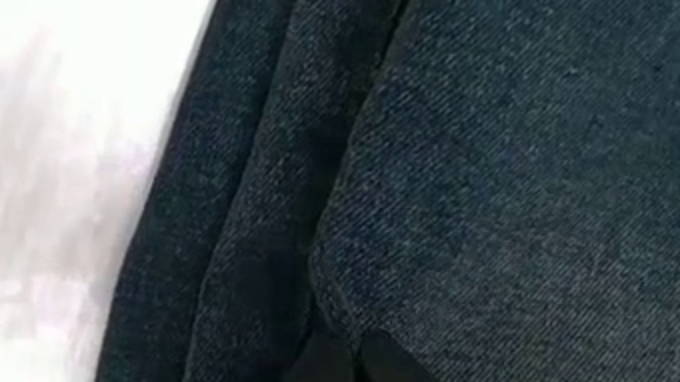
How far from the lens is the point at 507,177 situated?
135 mm

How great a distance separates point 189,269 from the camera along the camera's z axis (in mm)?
125

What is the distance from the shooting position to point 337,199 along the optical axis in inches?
4.92

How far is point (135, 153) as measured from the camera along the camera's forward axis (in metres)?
0.134

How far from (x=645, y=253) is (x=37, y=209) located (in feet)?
0.421

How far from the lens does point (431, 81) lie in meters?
0.132

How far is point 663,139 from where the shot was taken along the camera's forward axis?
143 mm

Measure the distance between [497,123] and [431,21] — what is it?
0.079 ft

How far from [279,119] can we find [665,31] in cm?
8.4

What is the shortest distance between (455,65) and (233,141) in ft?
0.152

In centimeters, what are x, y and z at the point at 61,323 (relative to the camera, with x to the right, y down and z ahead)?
(-6.1, 2.9, 13.5)

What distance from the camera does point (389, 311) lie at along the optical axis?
126mm

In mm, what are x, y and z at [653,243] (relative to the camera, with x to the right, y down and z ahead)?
(66, 11, 141)

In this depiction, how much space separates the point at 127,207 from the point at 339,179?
0.046 m

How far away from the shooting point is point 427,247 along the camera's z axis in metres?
0.129

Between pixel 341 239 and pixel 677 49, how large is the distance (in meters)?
0.083

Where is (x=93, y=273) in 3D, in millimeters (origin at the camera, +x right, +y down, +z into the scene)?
(-53, 18, 135)

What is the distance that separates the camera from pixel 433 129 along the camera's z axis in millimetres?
131
